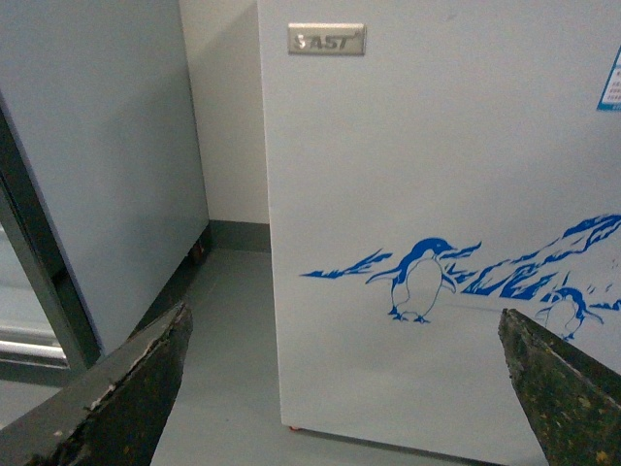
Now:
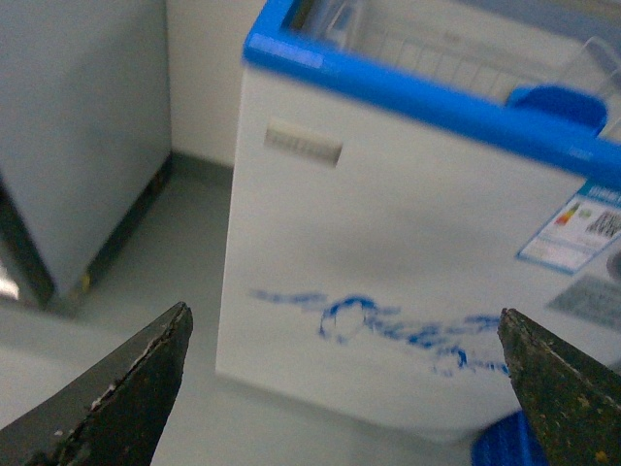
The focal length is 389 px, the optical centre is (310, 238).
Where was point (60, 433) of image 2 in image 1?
on the gripper
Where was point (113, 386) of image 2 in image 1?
on the gripper
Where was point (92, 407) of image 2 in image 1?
on the gripper
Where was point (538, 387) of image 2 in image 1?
on the gripper
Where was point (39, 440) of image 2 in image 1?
on the gripper
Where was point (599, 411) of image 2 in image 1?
on the gripper
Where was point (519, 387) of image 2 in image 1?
on the gripper
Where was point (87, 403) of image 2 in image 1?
on the gripper
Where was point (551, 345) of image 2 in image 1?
on the gripper
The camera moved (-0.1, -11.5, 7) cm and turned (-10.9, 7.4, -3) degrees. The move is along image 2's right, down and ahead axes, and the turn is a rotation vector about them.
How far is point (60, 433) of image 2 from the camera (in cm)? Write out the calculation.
Same point in image 1: it moves with the camera, so can't triangulate
Depth by eye ≈ 5.9 cm
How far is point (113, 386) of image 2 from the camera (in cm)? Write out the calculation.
Same point in image 1: it moves with the camera, so can't triangulate
Depth by eye ≈ 6.9 cm
